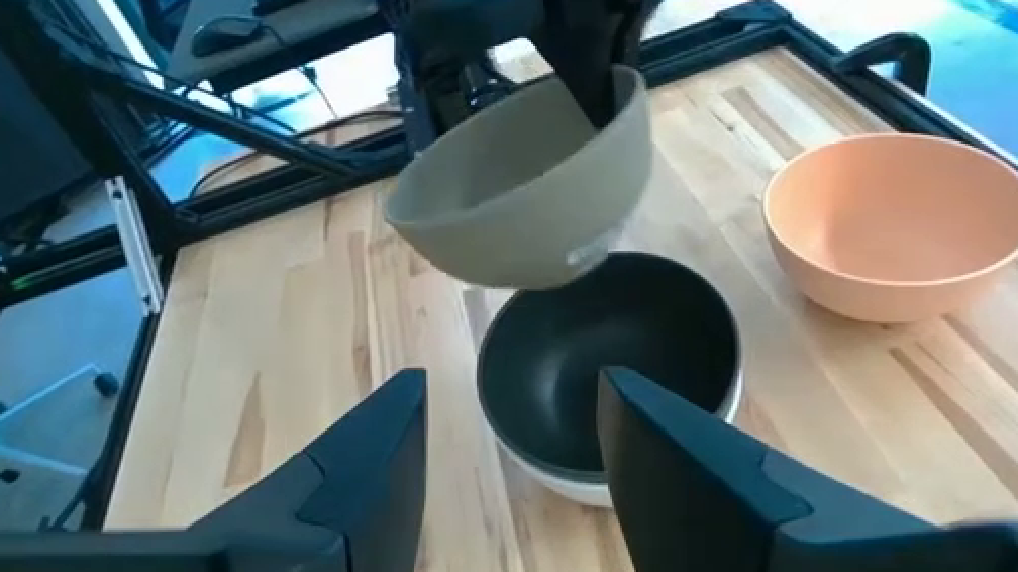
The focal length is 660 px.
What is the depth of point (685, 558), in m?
0.075
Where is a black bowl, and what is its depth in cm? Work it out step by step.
Pixel: (641, 318)
Edges: (492, 424), (722, 297)
Size in pixels = sqrt((722 - 492)^2 + (424 - 297)^2) = 263 px
Real size ≈ 14.6 cm
Distance = focal length * real size / size in pixels = 660 * 14.6 / 263 = 36.6 cm
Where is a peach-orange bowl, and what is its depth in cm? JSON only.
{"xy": [901, 211], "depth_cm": 46.9}
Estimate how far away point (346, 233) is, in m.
0.702
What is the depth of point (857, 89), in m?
0.620
